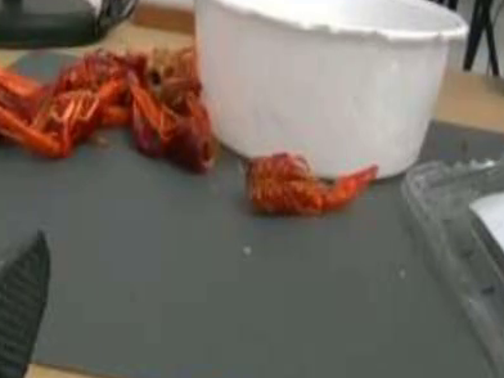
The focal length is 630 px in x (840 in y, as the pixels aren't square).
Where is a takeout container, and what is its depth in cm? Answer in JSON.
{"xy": [319, 63], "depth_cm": 41.8}
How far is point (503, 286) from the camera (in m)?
0.342
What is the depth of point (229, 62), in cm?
45.0
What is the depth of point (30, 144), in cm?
41.7
